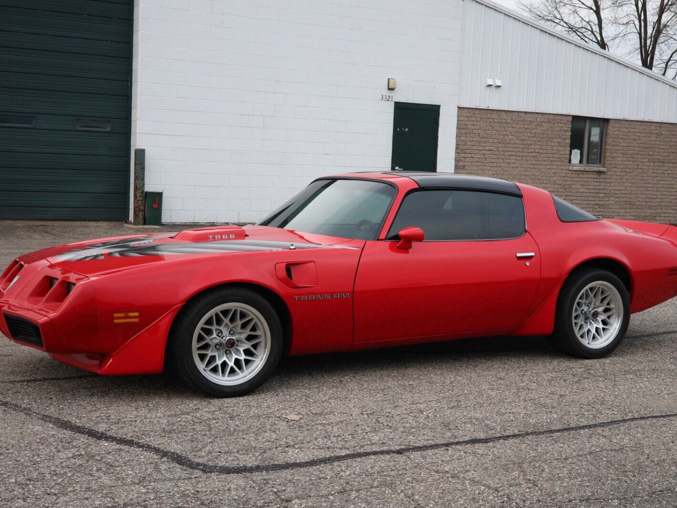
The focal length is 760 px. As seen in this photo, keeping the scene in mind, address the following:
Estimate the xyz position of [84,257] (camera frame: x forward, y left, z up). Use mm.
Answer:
(4432, 1470, -18)

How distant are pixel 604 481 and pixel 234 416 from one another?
1.82 meters

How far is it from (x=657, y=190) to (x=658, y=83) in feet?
8.60

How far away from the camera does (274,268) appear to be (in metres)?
4.37

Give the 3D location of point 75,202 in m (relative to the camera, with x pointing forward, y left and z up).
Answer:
(14.10, 4.85, 0.95)

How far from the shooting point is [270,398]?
429 cm

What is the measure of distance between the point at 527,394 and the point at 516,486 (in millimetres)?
1379

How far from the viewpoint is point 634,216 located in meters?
18.6

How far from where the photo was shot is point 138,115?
13.9 meters

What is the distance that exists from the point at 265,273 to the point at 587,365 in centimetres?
243

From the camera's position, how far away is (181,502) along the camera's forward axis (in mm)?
2940

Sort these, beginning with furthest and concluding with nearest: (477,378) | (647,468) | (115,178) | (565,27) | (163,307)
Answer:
1. (565,27)
2. (115,178)
3. (477,378)
4. (163,307)
5. (647,468)

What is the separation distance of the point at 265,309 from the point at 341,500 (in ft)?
4.93

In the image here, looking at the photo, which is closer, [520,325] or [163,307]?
[163,307]

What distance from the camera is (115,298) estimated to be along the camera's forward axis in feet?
13.0

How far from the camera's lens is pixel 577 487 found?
3.19 meters

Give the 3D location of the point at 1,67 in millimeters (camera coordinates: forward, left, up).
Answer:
(13493, 5942, 3286)

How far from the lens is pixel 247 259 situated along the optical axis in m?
4.31

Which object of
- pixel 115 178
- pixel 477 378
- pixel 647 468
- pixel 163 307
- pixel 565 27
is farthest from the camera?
pixel 565 27

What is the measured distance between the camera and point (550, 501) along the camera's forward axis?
3045 mm

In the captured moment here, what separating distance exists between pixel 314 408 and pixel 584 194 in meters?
15.4

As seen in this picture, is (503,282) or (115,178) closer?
(503,282)

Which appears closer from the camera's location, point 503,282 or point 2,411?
point 2,411
